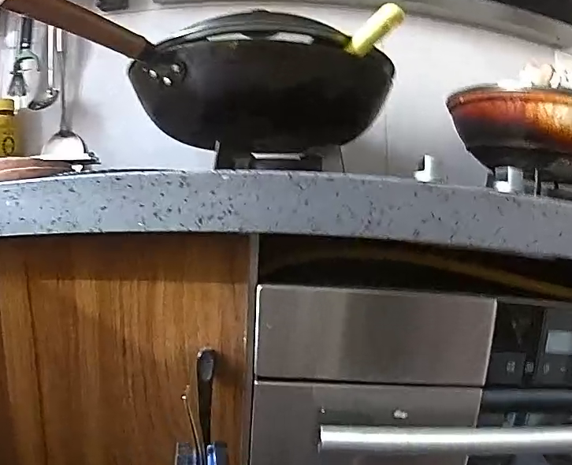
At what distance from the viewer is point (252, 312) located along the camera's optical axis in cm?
37.4

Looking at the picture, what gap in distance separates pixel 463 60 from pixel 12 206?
925mm

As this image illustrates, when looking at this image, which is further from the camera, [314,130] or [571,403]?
[314,130]

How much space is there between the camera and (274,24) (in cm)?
51.4

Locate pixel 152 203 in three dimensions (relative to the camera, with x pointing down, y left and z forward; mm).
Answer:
(-22, 93, 335)

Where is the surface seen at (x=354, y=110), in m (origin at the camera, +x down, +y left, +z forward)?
(-0.155, -0.089, 0.597)

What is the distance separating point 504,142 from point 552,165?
0.077m

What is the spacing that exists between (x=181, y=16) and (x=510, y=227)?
810 millimetres

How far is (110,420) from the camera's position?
37.0 cm

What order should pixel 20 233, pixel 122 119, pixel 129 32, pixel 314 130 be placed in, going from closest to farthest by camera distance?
pixel 20 233, pixel 129 32, pixel 314 130, pixel 122 119

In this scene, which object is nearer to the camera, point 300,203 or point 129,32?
point 300,203

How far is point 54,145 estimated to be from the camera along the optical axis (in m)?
0.895

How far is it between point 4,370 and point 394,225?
13.71 inches

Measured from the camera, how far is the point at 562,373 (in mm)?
383

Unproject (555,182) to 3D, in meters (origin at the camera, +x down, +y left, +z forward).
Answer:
(-0.093, -0.399, 0.637)

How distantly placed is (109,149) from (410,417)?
0.777 m

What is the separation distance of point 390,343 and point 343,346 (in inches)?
1.53

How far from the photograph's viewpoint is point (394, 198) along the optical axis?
342mm

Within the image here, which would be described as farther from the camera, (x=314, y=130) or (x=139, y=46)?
(x=314, y=130)

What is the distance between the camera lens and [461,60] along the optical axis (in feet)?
3.111

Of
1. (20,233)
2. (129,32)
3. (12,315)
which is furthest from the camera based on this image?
(129,32)

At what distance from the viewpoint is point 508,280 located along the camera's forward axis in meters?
0.408

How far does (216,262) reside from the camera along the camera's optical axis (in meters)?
0.367
